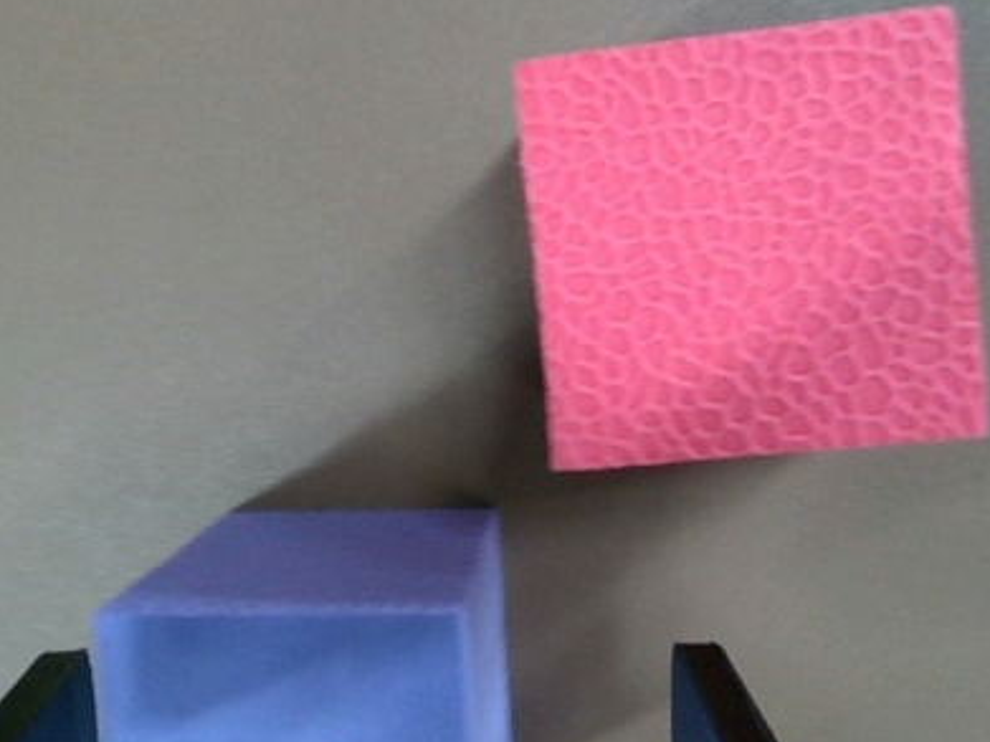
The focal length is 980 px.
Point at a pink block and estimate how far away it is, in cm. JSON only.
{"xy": [755, 272], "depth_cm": 13.7}
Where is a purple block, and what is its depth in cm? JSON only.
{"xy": [305, 697], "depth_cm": 14.8}
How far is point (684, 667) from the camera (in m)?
0.14
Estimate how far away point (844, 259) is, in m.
0.14
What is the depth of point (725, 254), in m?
0.14
